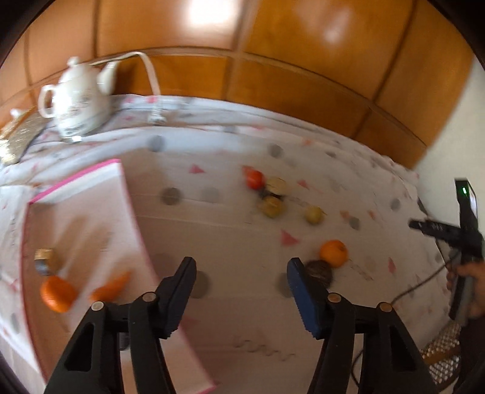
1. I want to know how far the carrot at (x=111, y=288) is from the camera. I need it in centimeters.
13.9cm.
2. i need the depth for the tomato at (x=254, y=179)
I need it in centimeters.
26.9cm.
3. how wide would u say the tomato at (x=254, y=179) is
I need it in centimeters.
2.7cm.
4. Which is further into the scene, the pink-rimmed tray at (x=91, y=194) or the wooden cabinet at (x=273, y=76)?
The wooden cabinet.
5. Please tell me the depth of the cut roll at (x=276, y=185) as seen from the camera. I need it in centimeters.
26.6cm.
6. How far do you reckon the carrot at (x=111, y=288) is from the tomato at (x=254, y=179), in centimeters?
23.1cm.
